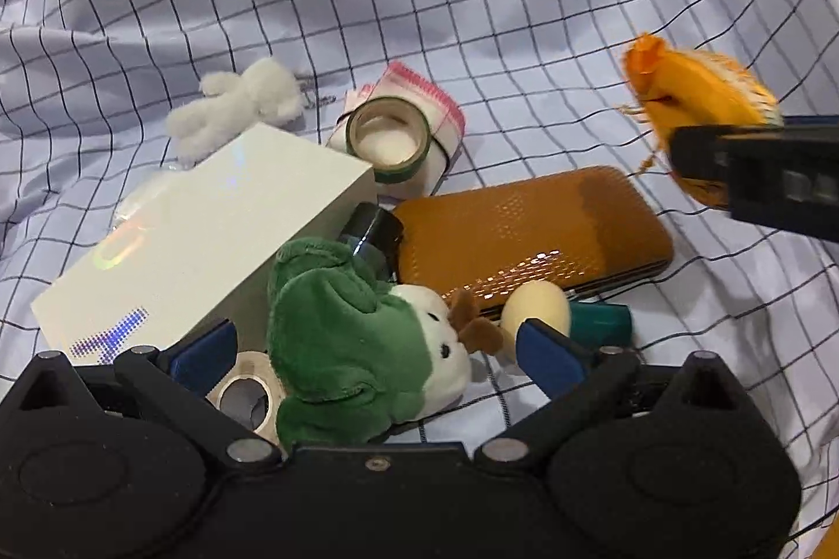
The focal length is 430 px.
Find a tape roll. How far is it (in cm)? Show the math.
Location: (396, 111)
Opposite edges: (359, 106), (420, 167)
Span in pixels = √((420 − 359)² + (167 − 106)²) = 86 px
True span ≈ 4.9 cm
Depth = focal length × true span ÷ span in pixels = 430 × 4.9 ÷ 86 = 24.5 cm
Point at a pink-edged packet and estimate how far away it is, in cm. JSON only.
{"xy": [402, 83], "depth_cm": 26.3}
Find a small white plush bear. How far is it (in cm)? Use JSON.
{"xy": [263, 93], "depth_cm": 32.2}
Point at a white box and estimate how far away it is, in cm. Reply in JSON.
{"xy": [186, 266], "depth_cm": 18.1}
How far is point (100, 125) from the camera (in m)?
0.347
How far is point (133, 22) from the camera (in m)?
0.310
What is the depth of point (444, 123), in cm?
26.7
